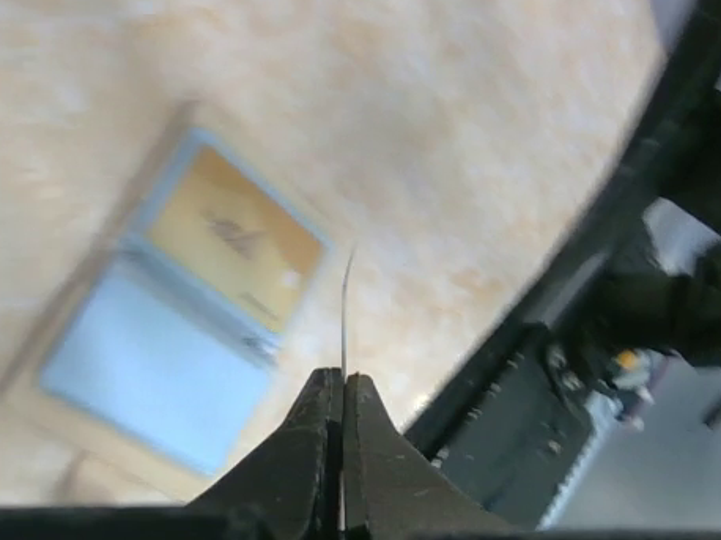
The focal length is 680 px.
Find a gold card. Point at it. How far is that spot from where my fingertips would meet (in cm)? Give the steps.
Where the fingertips would meet: pixel (340, 392), depth ≈ 14.9 cm
Gold card: pixel (224, 229), depth ≈ 31.6 cm
Ahead = object depth - fingertip depth = 31.6 - 14.9 = 16.7 cm
Right of the fingertips ≈ -5.4 cm
Down from the fingertips ≈ -5.4 cm
Straight-line distance = √(ahead² + right² + down²) = √(16.7² + (-5.4)² + (-5.4)²) = 18.4 cm
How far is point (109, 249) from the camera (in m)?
0.288
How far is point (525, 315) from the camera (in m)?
0.505
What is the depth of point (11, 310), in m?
0.263
